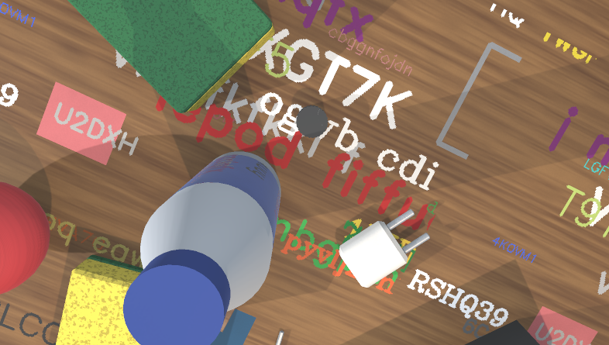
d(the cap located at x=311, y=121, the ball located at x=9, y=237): 17.6 centimetres.
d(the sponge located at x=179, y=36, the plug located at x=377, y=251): 17.0 centimetres.
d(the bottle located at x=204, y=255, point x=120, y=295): 16.0 centimetres.
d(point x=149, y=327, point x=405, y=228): 19.7 centimetres.
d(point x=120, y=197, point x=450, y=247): 21.7 centimetres.
